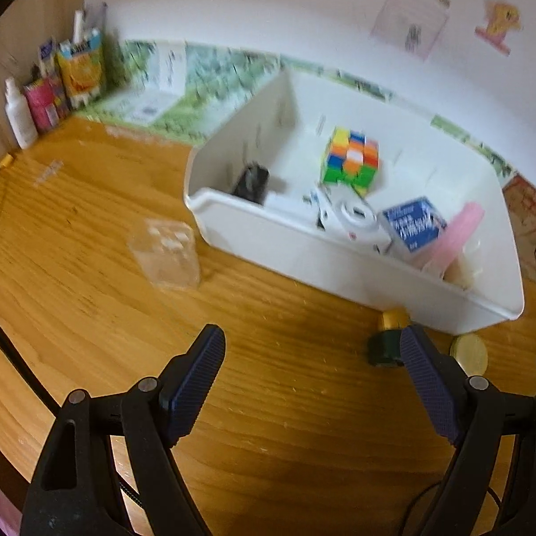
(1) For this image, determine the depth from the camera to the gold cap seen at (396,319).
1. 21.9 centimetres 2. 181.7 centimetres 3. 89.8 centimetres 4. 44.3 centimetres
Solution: 1
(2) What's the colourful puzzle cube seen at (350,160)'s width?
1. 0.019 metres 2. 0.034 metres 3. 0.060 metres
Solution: 3
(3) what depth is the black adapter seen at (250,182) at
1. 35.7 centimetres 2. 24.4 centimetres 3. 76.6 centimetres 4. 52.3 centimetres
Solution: 2
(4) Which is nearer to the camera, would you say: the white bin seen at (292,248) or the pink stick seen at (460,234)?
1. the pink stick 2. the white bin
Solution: 2
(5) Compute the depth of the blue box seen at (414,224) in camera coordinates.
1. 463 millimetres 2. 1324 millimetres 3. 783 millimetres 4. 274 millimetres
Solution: 4
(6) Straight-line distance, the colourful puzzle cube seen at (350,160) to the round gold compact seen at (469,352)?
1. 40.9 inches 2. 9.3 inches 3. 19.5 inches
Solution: 2
